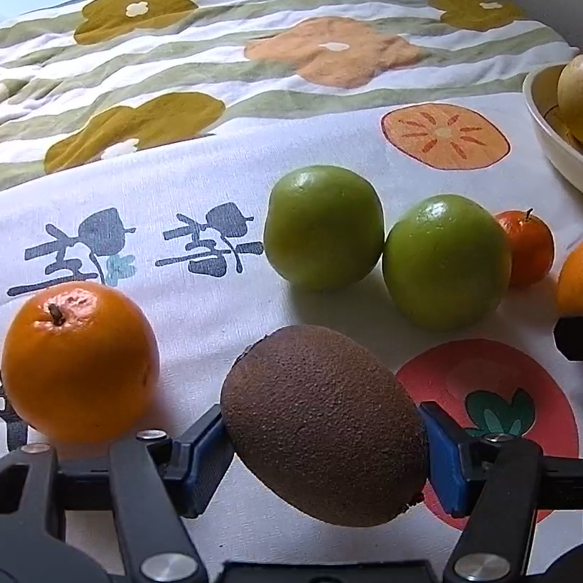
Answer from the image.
far object the fruit-printed cloth @ <166, 223> vs the green fruit @ <447, 259> = The fruit-printed cloth.
the green fruit @ <447, 259> real width = 5.3 centimetres.
the kiwi width (real) = 5.8 centimetres.
